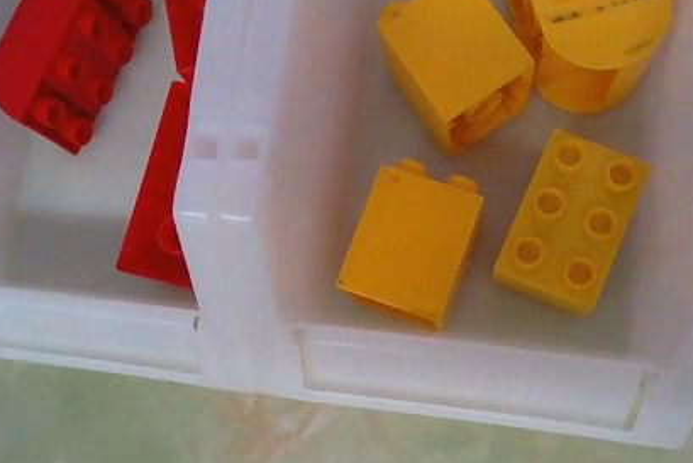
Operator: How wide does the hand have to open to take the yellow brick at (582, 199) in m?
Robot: 0.032 meters
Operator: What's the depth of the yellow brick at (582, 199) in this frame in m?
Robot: 0.199 meters
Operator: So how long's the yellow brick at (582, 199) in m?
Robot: 0.050 meters
